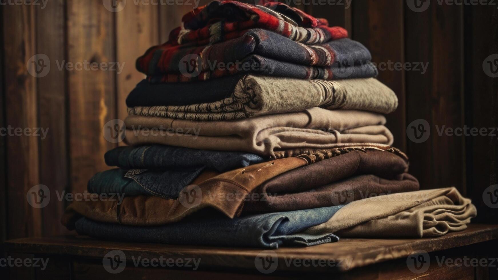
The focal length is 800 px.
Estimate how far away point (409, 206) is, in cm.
111.6
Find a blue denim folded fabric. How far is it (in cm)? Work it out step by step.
Location: (222, 229)
Edges: (77, 231), (337, 237)
Size in pixels = √((337 - 77)² + (237 - 231)²) = 260 px
Physical size ≈ 33.8 cm
Depth = focal length × physical size / size in pixels = 800 × 33.8 / 260 = 104.0 cm
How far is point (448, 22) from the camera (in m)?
1.374
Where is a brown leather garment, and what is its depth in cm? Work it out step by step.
Location: (189, 197)
Edges: (65, 225), (314, 159)
Size in pixels = √((314 - 65)² + (225 - 159)²) = 258 px
Physical size ≈ 34.2 cm
Depth = focal length × physical size / size in pixels = 800 × 34.2 / 258 = 106.0 cm
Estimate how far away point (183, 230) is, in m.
1.059
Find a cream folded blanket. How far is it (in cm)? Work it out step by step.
Location: (283, 99)
Edges: (128, 111), (391, 91)
Size in pixels = √((391 - 128)² + (111 - 91)²) = 264 px
Physical size ≈ 37.1 cm
Depth = focal length × physical size / size in pixels = 800 × 37.1 / 264 = 112.4 cm
